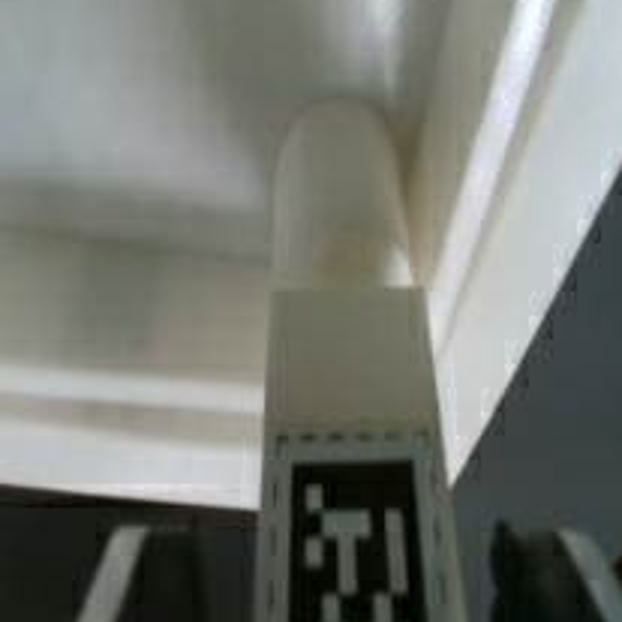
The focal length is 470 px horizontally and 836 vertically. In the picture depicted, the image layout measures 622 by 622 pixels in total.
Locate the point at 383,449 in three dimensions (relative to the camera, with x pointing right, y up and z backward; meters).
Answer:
(0.012, -0.013, -0.077)

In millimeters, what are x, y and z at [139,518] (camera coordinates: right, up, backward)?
(-74, -50, -206)

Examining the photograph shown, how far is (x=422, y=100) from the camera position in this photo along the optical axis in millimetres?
120

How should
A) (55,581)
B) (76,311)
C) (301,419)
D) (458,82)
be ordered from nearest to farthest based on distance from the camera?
1. (301,419)
2. (458,82)
3. (76,311)
4. (55,581)

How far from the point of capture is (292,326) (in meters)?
0.09

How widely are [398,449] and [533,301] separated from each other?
0.171 feet

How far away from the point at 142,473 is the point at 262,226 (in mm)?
52

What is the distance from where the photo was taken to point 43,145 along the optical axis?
0.395ft

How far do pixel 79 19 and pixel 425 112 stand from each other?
0.270 feet

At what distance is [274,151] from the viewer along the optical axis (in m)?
0.12

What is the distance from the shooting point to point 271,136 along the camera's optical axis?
0.12m

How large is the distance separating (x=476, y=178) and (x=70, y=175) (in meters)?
0.10

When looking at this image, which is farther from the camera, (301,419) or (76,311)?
(76,311)

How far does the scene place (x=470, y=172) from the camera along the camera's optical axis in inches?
3.80

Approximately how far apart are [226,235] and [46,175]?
0.153ft

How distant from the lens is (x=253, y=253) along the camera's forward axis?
0.454 ft

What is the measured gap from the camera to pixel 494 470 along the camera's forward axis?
0.21 metres

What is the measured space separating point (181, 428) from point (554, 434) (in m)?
0.15

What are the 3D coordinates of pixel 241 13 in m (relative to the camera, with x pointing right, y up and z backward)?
(-0.016, 0.038, -0.108)

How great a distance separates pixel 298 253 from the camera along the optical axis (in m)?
0.10

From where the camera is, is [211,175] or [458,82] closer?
[458,82]

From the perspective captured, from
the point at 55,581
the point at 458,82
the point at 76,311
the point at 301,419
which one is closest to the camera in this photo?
the point at 301,419
